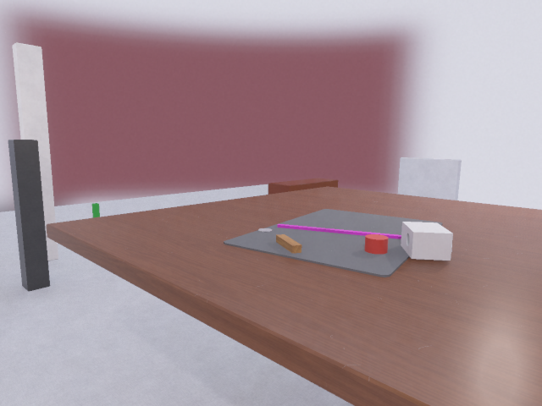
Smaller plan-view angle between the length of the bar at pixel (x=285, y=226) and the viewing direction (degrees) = 70
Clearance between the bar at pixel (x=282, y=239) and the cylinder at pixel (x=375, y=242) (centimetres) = 9.3
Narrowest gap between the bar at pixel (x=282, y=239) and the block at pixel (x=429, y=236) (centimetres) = 14.7
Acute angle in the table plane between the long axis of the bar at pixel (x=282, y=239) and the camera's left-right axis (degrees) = 70
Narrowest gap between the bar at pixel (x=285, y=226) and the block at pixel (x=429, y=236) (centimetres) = 2.7
